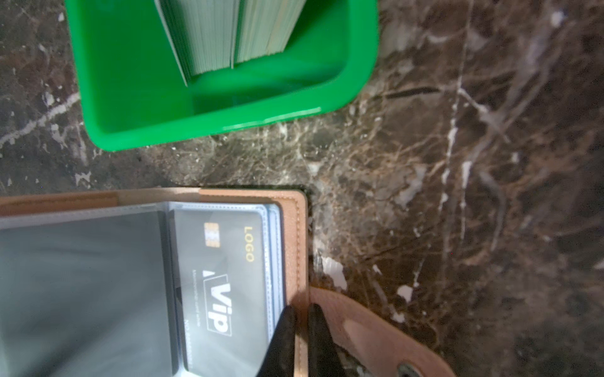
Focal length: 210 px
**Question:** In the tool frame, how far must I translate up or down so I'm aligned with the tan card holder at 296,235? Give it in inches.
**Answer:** up: 1.3 in

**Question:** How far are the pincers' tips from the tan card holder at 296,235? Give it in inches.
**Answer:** 1.4 in

